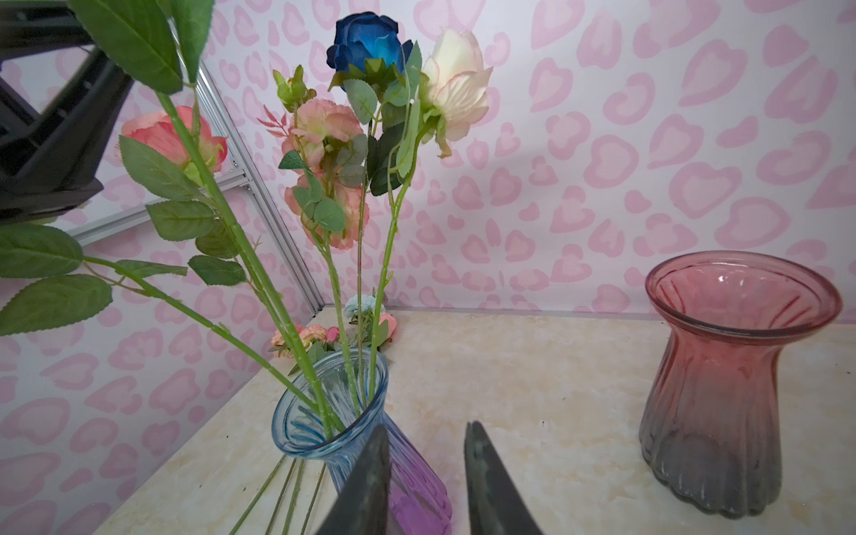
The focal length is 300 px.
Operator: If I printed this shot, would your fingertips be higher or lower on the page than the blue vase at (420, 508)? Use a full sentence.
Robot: The fingertips are higher in the shot.
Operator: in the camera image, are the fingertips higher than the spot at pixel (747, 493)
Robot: Yes.
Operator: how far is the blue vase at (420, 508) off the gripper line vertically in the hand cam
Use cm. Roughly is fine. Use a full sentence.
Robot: To bring the jaws onto the blue vase at (420, 508) vertically in the wrist view, the gripper should travel 24cm down.
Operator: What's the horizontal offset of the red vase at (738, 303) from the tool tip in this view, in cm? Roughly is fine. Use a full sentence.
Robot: The side-to-side move that centers the gripper on the red vase at (738, 303) is 25cm to the right.
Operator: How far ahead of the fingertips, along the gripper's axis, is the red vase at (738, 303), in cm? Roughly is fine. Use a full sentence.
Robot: Along where the gripper points, the separation between its tips and the red vase at (738, 303) is 14cm.
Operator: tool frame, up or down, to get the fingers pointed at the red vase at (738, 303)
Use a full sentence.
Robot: To aim directly at the red vase at (738, 303), the end effector must shift, in its own frame, down.
